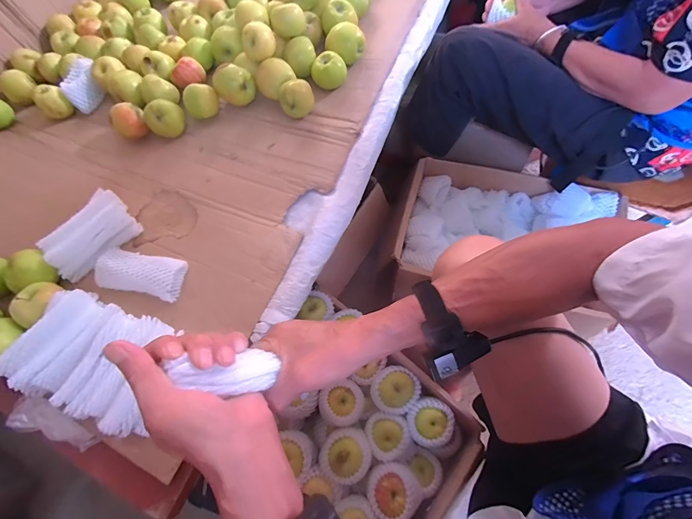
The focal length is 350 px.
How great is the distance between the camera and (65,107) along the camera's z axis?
0.65 m

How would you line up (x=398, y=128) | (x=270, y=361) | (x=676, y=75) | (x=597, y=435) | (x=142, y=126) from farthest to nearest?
(x=398, y=128), (x=142, y=126), (x=676, y=75), (x=597, y=435), (x=270, y=361)

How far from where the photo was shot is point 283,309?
463 mm

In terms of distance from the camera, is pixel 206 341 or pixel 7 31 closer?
pixel 206 341

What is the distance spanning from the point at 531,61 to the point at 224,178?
55.2cm

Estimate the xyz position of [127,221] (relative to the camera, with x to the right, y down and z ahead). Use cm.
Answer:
(-33.4, -5.8, 52.9)

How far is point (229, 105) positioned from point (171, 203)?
0.21 meters

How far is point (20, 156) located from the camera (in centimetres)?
63.0

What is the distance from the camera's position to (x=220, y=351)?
28.4 cm

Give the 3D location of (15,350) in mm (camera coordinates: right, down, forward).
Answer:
(-413, 114, 433)

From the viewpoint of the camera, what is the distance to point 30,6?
742 mm

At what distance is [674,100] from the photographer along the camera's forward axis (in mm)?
491

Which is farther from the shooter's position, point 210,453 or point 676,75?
point 676,75

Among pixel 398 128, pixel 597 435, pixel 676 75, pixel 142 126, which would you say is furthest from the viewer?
pixel 398 128

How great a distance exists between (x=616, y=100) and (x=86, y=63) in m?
0.93

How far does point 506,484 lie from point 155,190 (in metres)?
0.76

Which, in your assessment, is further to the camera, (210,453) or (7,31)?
(7,31)

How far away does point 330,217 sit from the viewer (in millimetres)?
512

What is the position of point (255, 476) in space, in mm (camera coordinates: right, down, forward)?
(-67, 161, 256)

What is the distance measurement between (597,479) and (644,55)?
56.9 cm

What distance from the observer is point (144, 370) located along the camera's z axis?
0.26 meters

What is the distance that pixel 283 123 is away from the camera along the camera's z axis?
0.60m

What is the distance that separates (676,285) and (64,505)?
117.4 cm
